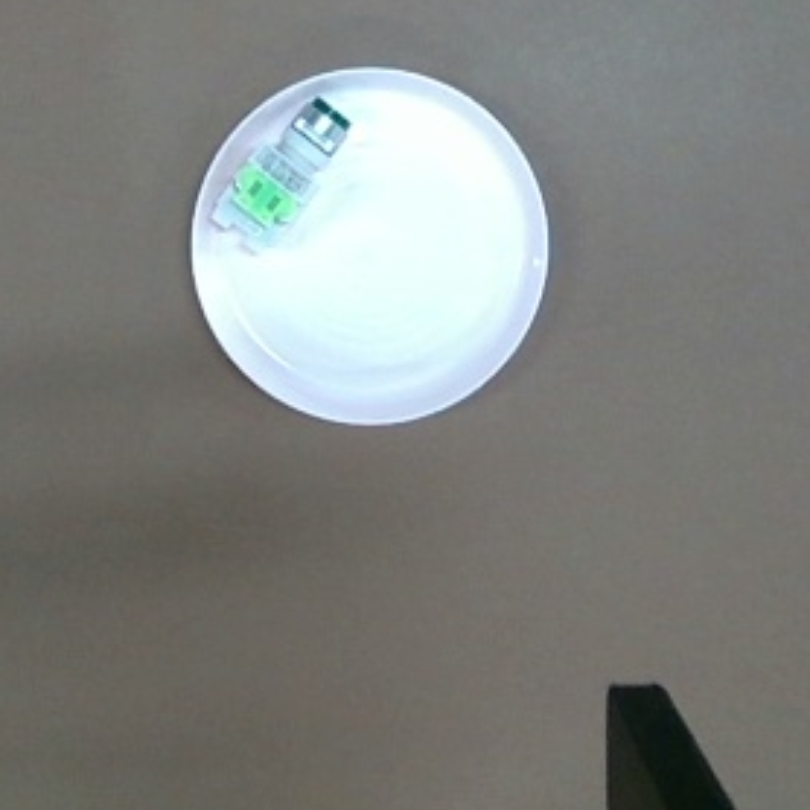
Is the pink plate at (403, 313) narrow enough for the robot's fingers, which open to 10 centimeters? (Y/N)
N
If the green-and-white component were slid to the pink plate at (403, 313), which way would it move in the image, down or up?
down
